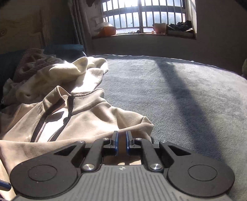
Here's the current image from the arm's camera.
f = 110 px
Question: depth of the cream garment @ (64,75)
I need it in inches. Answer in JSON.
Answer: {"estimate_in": 17.1}

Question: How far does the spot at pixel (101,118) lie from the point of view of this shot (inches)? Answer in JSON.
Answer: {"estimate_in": 9.7}

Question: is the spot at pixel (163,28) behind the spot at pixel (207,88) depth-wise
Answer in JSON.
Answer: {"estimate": true}

